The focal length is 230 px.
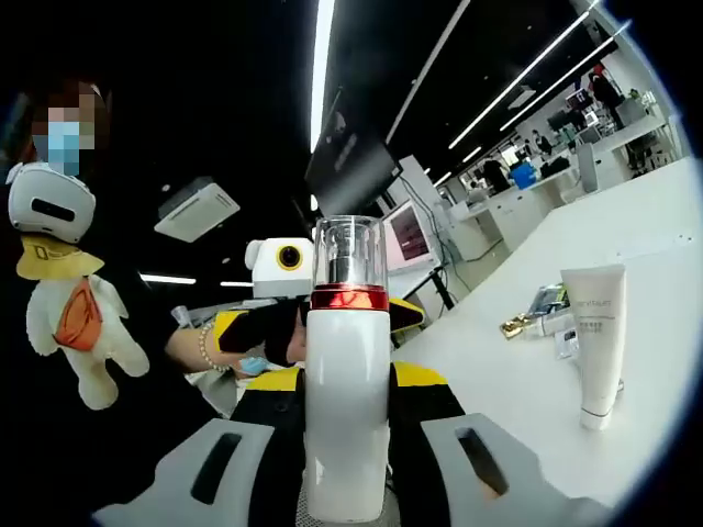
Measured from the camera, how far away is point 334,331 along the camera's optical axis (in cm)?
9.2

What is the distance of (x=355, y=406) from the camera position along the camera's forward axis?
8.2 centimetres

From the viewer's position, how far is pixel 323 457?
76 mm

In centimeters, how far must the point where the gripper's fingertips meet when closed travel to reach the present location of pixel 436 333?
53.1

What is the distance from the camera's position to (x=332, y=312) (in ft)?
0.308

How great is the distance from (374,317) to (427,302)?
220.4cm

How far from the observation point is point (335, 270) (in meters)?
0.100

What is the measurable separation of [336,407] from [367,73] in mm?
3020

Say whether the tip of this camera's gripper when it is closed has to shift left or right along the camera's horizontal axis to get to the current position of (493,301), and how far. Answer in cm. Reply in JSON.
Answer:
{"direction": "right", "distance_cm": 37.8}

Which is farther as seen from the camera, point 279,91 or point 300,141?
point 300,141

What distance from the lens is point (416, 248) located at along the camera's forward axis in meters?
0.802

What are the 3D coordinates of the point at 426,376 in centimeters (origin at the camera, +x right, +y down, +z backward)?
(3.4, 4.8, -8.8)

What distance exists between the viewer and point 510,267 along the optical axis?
0.644 meters

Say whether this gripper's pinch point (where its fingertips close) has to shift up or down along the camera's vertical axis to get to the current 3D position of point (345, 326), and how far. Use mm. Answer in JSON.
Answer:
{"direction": "up", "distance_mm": 30}

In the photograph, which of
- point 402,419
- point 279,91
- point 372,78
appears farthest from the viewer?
point 372,78

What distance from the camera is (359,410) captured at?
8.2 centimetres

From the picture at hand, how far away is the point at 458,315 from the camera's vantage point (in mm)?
598

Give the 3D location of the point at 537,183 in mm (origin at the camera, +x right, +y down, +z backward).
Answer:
(1998, -849, -1732)

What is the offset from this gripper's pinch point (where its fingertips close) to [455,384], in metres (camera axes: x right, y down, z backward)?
(0.179, 0.158, -0.213)

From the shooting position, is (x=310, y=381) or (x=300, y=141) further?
(x=300, y=141)

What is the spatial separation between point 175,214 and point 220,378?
2304 millimetres

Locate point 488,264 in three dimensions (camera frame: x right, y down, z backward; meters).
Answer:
(2.066, -0.004, -2.989)

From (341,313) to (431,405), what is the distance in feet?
0.169

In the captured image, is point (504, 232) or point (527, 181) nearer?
point (527, 181)

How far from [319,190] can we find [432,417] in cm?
110.2

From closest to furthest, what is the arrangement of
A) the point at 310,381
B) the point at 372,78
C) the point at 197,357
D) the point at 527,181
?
the point at 310,381
the point at 197,357
the point at 527,181
the point at 372,78

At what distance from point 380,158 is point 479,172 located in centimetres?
539.6
